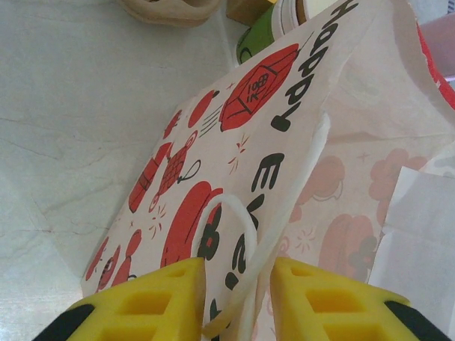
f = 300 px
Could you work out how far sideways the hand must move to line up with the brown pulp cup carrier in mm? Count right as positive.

-55

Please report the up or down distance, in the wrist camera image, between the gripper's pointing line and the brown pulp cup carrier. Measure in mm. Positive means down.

-86

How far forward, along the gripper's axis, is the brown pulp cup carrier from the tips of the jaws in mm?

239

